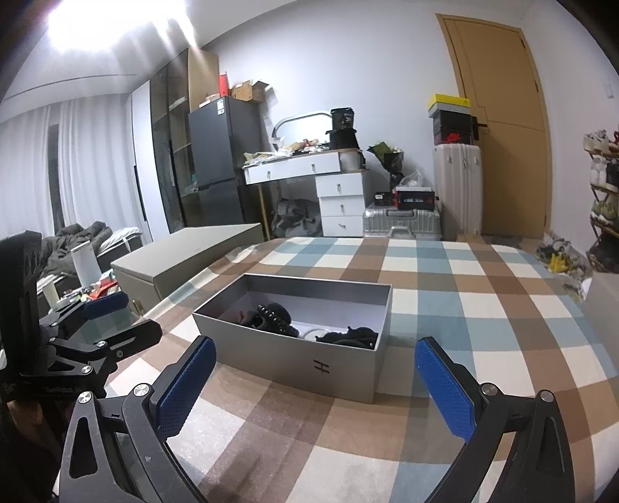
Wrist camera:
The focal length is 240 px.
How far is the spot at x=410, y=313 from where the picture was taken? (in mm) 283 millimetres.
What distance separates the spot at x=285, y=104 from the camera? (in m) The camera is 1.868 metres from the spot at x=285, y=104.
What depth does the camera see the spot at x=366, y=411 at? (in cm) Somewhere near 16.7 centimetres.
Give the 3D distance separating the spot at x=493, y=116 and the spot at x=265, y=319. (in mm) Best guess: 2256 millimetres.
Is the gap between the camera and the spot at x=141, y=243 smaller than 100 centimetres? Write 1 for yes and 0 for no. 0
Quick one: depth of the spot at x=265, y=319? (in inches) Depth: 9.2 inches.
